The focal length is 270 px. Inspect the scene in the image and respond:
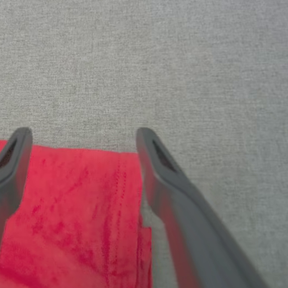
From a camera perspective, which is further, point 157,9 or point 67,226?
point 157,9

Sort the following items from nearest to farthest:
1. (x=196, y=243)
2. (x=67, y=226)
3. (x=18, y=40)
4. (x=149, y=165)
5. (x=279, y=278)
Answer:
(x=196, y=243), (x=149, y=165), (x=67, y=226), (x=279, y=278), (x=18, y=40)

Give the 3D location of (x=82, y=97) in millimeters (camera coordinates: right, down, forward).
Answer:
(-49, -38, 213)

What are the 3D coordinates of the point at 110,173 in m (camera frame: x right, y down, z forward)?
(-0.023, 0.020, 0.181)

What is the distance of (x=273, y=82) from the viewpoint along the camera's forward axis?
229mm

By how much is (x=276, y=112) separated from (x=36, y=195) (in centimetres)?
18.3

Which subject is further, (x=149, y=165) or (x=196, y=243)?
(x=149, y=165)

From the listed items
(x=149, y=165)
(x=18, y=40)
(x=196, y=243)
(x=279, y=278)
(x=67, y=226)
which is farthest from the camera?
(x=18, y=40)

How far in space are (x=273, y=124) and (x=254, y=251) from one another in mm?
89

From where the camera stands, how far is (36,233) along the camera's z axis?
0.167 metres

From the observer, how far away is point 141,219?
0.180 meters

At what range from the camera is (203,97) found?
0.220 metres

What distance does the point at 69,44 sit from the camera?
0.228m

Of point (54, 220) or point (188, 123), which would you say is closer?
point (54, 220)

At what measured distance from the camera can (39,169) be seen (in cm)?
17.8

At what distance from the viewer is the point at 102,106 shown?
0.211 meters

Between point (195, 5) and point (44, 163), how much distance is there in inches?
7.67

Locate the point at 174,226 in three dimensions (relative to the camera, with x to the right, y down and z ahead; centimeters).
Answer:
(0.8, 2.3, 8.0)

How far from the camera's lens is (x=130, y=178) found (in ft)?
0.587

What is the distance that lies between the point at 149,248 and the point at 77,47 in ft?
0.560

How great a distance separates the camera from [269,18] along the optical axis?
0.816 ft

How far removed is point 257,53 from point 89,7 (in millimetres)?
152
